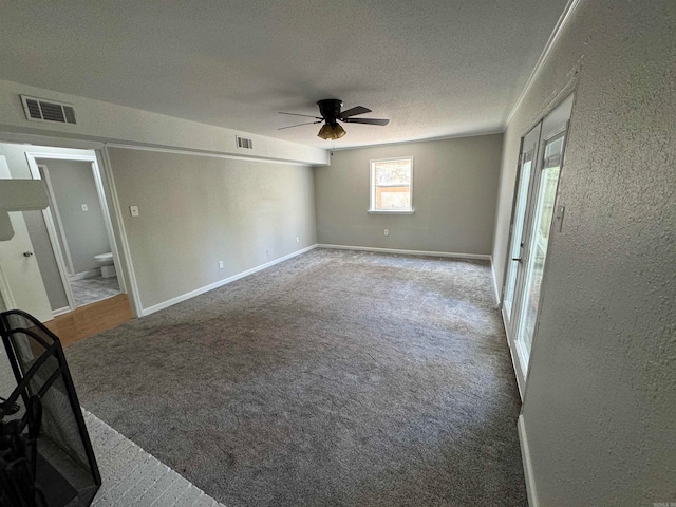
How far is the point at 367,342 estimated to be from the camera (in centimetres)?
262

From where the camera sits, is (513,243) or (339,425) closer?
(339,425)

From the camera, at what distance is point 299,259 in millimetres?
5805

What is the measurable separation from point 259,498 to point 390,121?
12.9 feet

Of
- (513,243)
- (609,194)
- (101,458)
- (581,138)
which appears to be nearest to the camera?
(609,194)

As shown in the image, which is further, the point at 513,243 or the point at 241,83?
the point at 513,243

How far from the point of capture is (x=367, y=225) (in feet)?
20.3

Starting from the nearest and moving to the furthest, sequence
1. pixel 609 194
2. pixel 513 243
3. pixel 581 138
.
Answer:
pixel 609 194 → pixel 581 138 → pixel 513 243

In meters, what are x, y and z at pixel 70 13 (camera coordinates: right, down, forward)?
(-1.31, -1.18, 1.32)

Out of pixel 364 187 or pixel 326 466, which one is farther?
pixel 364 187

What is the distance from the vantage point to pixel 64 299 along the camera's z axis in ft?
11.7

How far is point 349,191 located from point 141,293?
438 centimetres

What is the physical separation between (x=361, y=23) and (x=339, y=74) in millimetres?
670

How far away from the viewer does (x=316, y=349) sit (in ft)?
8.36

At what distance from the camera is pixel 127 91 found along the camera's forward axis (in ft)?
7.63

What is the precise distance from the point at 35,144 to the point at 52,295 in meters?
1.98

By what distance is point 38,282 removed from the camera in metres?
3.12

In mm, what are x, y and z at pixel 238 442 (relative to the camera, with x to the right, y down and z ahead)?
(-603, 1140, 1624)

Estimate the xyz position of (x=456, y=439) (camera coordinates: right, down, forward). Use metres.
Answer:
(0.70, 1.10, 1.58)

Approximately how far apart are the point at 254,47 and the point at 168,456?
2.50m

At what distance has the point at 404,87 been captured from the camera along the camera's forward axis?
7.96 feet

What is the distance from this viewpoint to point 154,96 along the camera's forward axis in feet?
8.09

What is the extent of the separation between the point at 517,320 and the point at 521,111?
2.14 meters
